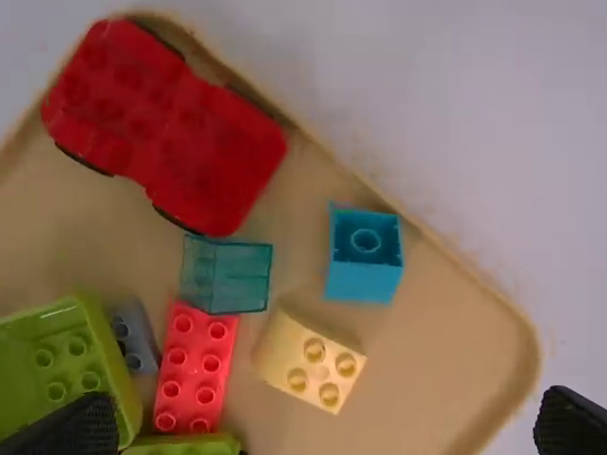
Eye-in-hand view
Taking min over x of the image's centre point and the car at (127, 109), which would be picked, the object or the centre?
The object.
Viewing this photo on a small screen that starts at the top and scrolls down, which of the paler yellow studded block at (300, 359) or the car at (127, 109) comes into view first?
The car.
If a card slides sideways across the lens and the car at (127, 109) is still visible after the paler yellow studded block at (300, 359) is hidden, which side did the card come from, left or right?
Right.
Treating the picture as a map oriented with north at the top, which is further south: the paler yellow studded block at (300, 359) or the car at (127, 109)?
The paler yellow studded block.
